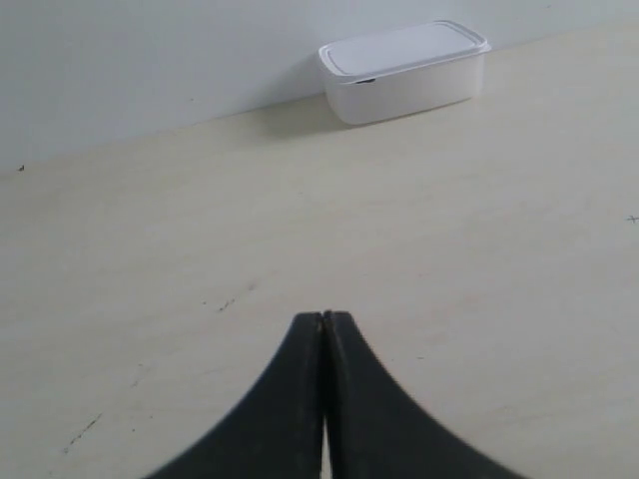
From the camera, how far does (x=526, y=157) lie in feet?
1.55

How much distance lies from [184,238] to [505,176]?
30.2 centimetres

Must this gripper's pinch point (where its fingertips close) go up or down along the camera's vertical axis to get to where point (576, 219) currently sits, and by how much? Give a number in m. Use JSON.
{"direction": "up", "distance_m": 0.031}

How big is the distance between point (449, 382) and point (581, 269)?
13.5 cm

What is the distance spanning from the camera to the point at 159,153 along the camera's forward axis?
0.61 meters

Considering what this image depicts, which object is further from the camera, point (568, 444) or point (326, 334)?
point (568, 444)

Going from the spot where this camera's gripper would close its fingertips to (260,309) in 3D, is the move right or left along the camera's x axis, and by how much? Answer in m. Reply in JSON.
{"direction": "left", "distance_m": 0.045}

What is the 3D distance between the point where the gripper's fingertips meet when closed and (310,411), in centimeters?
4.4

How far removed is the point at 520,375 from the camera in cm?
29.1

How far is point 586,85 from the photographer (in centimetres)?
56.9

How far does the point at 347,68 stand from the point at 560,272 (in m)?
0.33

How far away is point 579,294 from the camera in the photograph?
33.2 cm

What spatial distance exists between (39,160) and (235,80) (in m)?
0.28

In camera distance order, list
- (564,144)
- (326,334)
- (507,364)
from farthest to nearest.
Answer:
(564,144) > (507,364) > (326,334)

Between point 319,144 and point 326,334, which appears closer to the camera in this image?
point 326,334

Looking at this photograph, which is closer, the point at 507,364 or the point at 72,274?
the point at 507,364

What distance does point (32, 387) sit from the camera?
345 millimetres

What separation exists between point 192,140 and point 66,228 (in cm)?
18.8

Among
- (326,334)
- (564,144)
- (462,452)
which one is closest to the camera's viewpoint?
(462,452)

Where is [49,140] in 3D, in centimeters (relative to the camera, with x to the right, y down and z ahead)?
(-34.3, -9.9, 63.4)

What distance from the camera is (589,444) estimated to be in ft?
0.83

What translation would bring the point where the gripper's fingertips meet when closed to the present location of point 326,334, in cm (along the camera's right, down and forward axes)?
(0.0, -0.8, -1.8)

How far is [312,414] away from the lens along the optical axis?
75mm

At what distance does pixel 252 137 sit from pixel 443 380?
1.299ft

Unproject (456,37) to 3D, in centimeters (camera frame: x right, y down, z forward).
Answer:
(16.3, -21.1, 58.1)

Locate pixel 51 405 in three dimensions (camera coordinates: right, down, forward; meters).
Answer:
(-0.177, 0.125, 0.329)

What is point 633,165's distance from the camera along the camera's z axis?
0.43 m
